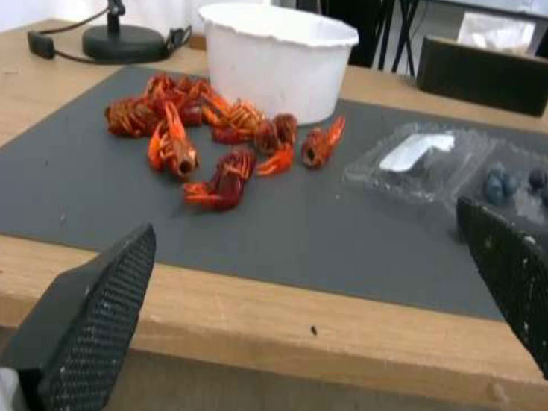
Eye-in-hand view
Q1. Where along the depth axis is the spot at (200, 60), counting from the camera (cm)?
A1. Roughly 68.4 cm from the viewpoint.

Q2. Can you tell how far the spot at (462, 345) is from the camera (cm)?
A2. Maybe 24.1 cm.

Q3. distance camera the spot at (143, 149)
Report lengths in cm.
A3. Approximately 38.7 cm.

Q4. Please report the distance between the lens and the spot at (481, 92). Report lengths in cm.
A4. Maybe 68.7 cm.

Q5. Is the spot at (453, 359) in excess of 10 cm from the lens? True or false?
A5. true

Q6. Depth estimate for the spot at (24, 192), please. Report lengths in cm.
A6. It's roughly 30.5 cm from the lens.

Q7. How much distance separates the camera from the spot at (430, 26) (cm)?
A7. Roughly 249.6 cm from the viewpoint.

